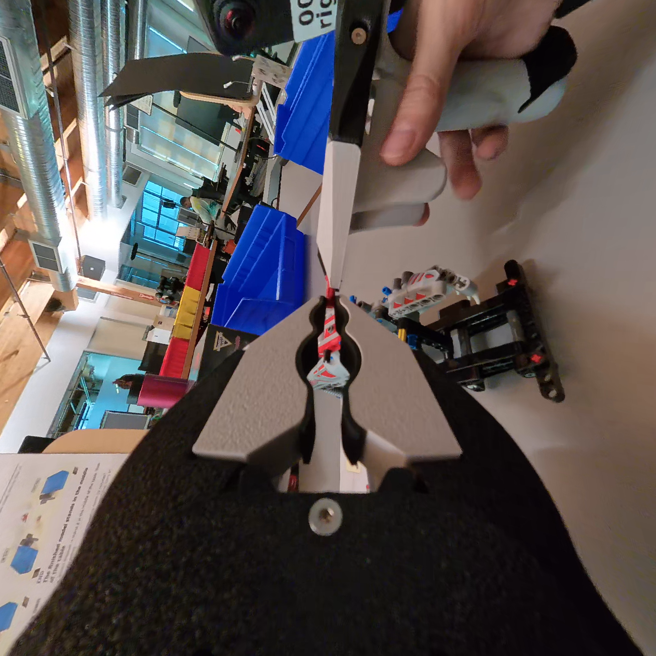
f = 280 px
Measure point (435, 233) to point (510, 446), straight line. (Unit: inches) Roughly is fine. roughly 9 in
Work out how far point (420, 151) is from point (208, 620). (Unit: inches) Roughly is fine. roughly 7 in
Taking 100 in as the threshold, is point (9, 317) beyond it from the camera? Reply YES or NO. YES
Checking: how far is point (420, 151) from my camera right now? (Unit: inches) Roughly is fine. roughly 5 in
How far from the camera would you say point (278, 193) is? (Unit: inches) Roughly is fine. roughly 33 in
How far does point (435, 233) lie from the point of view of this shot? (Unit: inches) Roughly is fine. roughly 10 in
